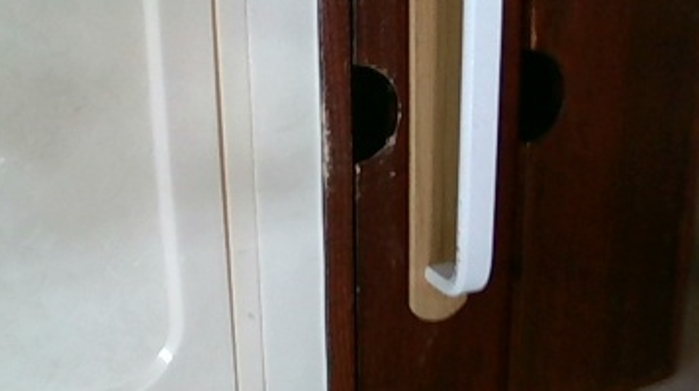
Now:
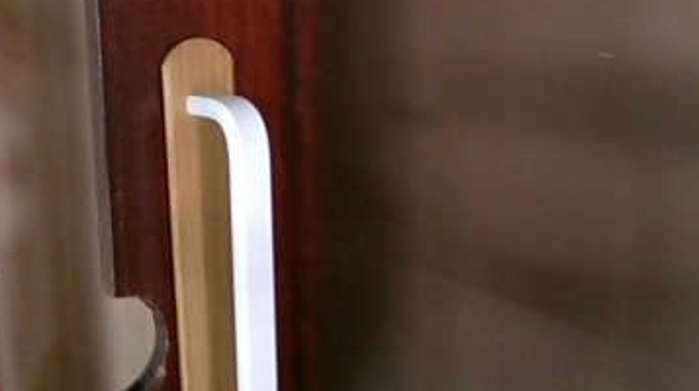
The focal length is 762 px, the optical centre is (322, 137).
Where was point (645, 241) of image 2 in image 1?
out of view
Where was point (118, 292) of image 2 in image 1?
moved
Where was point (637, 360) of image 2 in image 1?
out of view
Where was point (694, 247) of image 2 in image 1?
out of view
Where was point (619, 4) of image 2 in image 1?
out of view
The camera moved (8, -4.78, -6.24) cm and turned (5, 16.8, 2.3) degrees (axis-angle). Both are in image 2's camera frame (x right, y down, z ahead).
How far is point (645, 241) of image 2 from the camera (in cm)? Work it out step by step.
In image 1: out of view, so can't triangulate
Depth by eye ≈ 30.2 cm
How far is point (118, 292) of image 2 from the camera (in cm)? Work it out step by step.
In image 1: it moved, so can't triangulate
Depth by eye ≈ 26.3 cm
